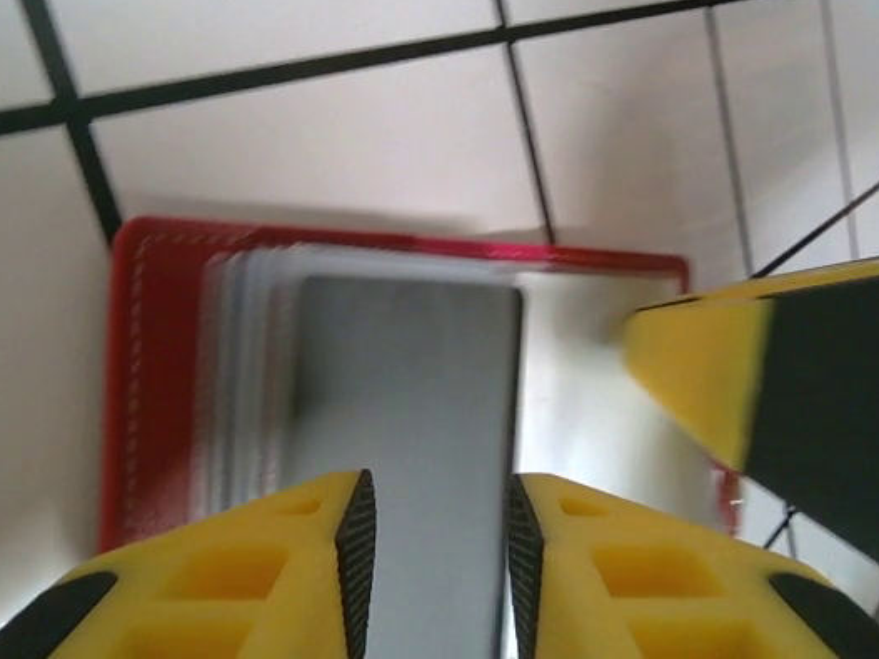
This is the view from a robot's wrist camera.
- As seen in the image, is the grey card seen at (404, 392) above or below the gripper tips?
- Above.
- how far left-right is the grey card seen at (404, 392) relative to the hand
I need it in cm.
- Left by 0.7cm.
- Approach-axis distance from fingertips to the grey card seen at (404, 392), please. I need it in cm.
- About 3.7cm.
